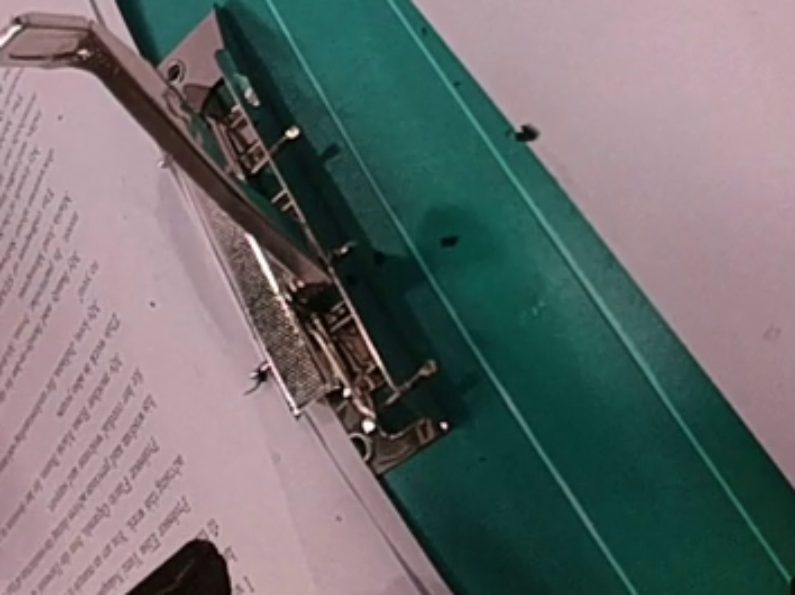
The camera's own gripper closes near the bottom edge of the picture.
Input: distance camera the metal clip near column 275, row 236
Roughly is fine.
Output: The metal clip near column 275, row 236 sits about 5 inches away.
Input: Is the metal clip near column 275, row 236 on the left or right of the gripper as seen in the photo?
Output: left
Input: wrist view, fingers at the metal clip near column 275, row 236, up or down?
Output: Direction: up.
